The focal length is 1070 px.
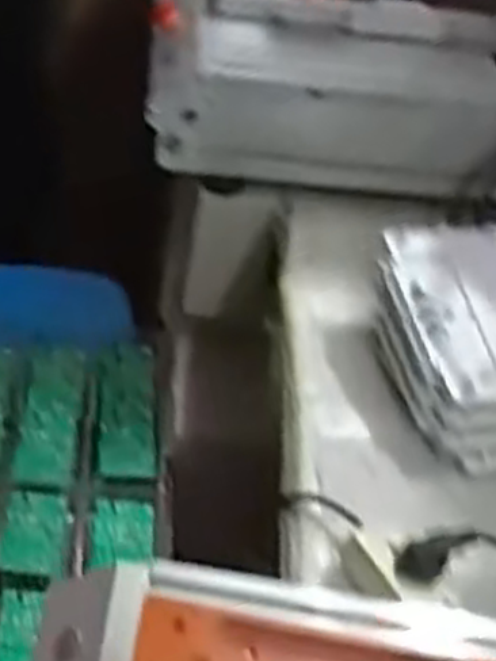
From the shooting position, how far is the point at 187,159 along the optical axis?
1153mm

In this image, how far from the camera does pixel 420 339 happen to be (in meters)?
0.94

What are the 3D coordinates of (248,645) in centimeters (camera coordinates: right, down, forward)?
(0.0, 16.4, 54.8)

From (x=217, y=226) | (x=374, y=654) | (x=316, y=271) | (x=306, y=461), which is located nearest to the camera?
(x=374, y=654)

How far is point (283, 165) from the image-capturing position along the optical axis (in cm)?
115.4

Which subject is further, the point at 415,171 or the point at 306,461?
the point at 415,171

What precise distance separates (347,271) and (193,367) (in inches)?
15.64

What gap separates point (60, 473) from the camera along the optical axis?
1129 millimetres

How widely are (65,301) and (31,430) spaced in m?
0.31

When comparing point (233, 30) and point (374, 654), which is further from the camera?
point (233, 30)

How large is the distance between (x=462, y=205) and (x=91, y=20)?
0.96 meters

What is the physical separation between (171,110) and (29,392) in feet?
1.14

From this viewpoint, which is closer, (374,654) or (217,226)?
(374,654)

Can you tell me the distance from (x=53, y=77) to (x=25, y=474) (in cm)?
109.9

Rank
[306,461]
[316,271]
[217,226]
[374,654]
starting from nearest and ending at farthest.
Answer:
[374,654]
[306,461]
[316,271]
[217,226]

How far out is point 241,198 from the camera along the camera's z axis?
3.910 feet

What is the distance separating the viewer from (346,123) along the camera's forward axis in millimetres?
1114

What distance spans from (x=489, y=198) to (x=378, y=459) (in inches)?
14.55

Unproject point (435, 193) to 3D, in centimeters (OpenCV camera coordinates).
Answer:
(19.4, -14.2, 116.6)

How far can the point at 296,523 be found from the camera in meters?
0.87

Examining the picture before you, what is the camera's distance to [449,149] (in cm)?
112.7

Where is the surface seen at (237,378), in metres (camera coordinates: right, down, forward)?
(-0.015, 0.065, 1.435)

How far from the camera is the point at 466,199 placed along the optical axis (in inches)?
45.92
